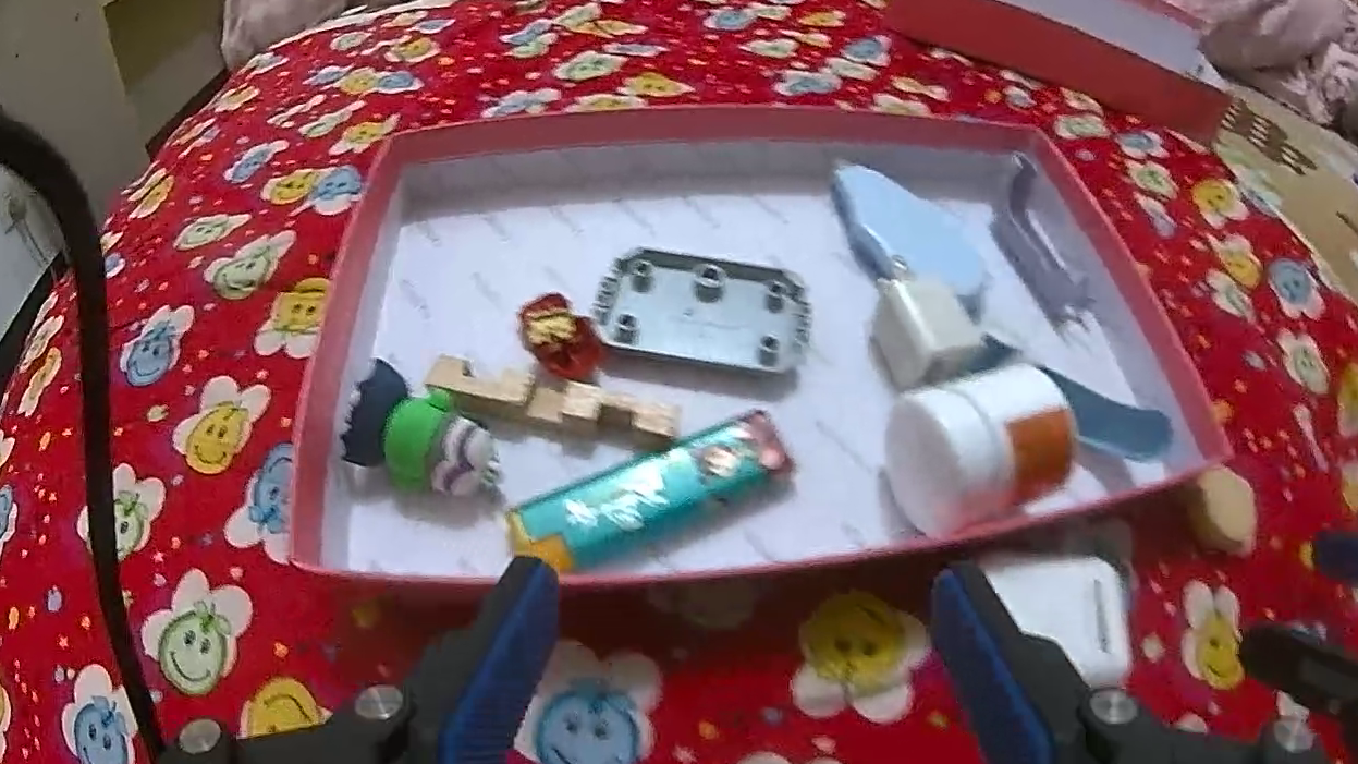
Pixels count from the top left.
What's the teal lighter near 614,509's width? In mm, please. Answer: 22 millimetres
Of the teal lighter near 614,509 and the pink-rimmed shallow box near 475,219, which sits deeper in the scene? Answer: the pink-rimmed shallow box
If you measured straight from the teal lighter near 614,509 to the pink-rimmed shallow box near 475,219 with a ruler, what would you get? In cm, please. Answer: 13.9 centimetres
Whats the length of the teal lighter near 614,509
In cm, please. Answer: 7.8 centimetres
